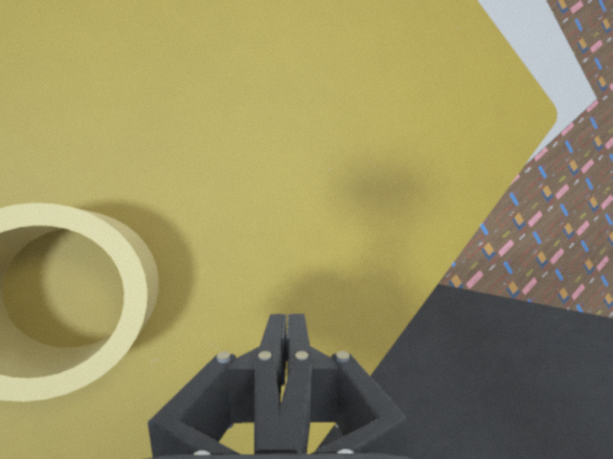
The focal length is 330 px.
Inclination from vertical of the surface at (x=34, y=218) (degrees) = 90
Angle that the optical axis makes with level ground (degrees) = 73
